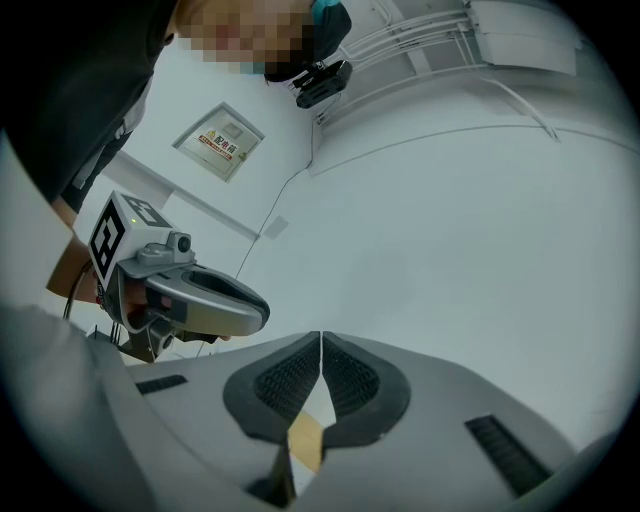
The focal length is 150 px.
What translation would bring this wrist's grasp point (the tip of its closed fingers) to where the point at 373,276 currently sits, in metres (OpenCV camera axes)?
(0.190, 0.023, 0.419)

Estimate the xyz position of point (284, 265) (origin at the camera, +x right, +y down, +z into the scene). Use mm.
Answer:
(-229, 61, 894)

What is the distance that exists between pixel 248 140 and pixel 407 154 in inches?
44.51

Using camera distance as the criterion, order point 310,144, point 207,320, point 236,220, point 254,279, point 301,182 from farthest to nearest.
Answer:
point 310,144 > point 301,182 > point 254,279 > point 236,220 > point 207,320

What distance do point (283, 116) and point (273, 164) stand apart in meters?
0.598

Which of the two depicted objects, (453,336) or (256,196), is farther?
(256,196)

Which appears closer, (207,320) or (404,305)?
(207,320)

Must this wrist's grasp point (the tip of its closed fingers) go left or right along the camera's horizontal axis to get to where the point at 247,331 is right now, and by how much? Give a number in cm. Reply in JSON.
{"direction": "left", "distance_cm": 5.8}

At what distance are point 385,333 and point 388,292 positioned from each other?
0.430ft

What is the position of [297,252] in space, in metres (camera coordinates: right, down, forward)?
(-0.145, -0.017, 0.868)

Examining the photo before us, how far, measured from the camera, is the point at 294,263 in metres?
0.843

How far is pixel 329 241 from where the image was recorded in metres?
0.743

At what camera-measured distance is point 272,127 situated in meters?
1.066

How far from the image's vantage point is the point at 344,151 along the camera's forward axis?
1.057 meters

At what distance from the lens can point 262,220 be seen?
1054 mm

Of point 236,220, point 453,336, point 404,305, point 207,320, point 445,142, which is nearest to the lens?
point 207,320

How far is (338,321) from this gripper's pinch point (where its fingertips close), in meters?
0.471

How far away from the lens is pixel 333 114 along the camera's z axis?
131.5 cm

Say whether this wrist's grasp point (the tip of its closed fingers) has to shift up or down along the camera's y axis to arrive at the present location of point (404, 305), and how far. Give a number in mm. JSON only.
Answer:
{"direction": "down", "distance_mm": 101}

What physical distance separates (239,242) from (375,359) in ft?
3.649

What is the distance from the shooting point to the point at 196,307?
9.1 cm

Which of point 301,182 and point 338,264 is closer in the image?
point 338,264

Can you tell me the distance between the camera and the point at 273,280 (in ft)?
2.950

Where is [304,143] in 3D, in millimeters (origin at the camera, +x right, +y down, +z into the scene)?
(-180, -1119, 1304)

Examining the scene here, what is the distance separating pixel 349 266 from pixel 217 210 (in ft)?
2.904

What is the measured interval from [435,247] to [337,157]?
1034mm

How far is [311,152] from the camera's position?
4.476 ft
